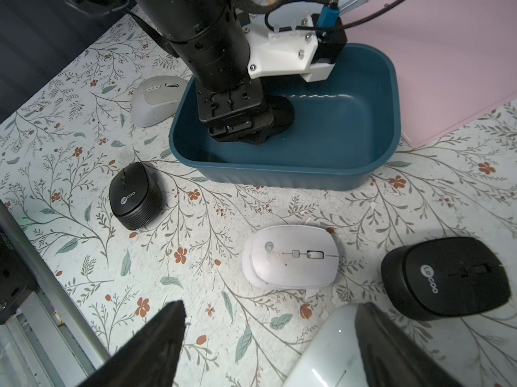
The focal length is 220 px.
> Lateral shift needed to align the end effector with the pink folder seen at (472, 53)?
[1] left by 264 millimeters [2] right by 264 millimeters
[2]
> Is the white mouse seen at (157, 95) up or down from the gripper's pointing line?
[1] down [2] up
[2]
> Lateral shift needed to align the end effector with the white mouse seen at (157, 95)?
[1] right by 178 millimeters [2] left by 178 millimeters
[2]
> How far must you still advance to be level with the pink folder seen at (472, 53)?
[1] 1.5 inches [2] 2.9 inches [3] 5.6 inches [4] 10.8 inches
[4]
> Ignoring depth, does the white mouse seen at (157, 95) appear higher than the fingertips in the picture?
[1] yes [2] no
[1]
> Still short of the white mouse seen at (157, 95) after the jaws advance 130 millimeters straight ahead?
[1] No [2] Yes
[2]
